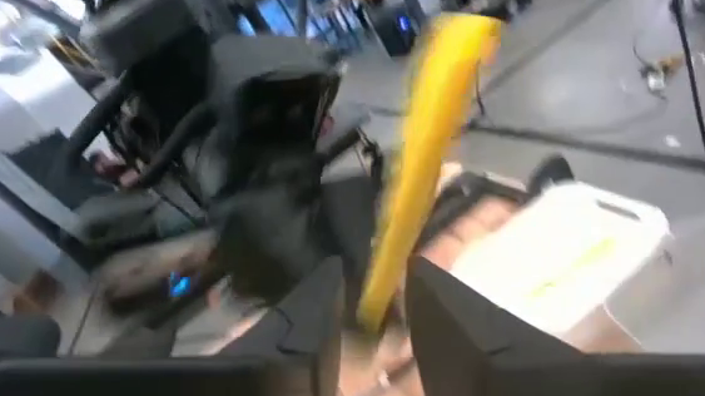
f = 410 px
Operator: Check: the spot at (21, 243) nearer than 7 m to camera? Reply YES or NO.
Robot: YES
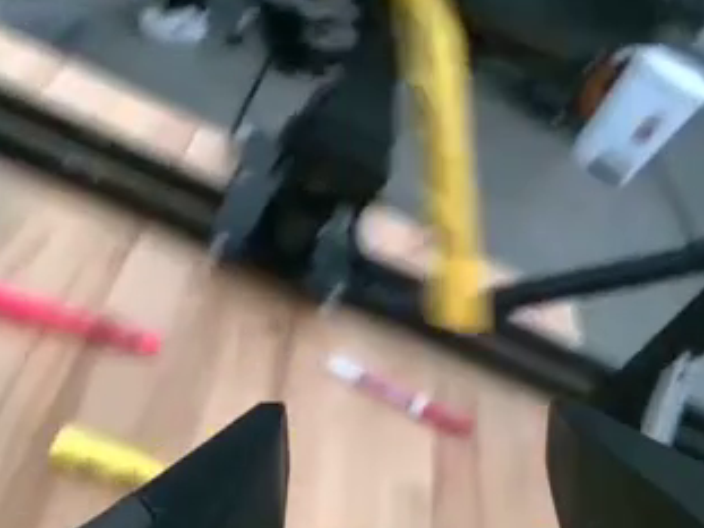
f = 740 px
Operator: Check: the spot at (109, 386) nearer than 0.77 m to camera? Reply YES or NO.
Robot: YES
